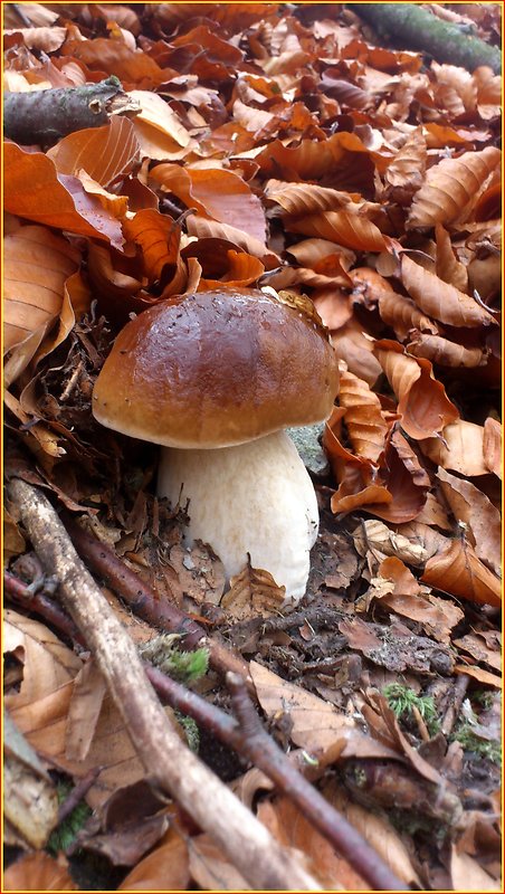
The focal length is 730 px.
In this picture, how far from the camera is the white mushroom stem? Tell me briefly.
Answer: I'd estimate 29.5cm.
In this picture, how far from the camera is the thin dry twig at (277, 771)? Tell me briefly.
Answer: I'd estimate 18.6cm.
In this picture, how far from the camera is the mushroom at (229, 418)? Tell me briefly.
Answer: I'd estimate 25.9cm.
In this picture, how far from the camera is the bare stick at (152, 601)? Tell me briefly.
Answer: I'd estimate 25.6cm.
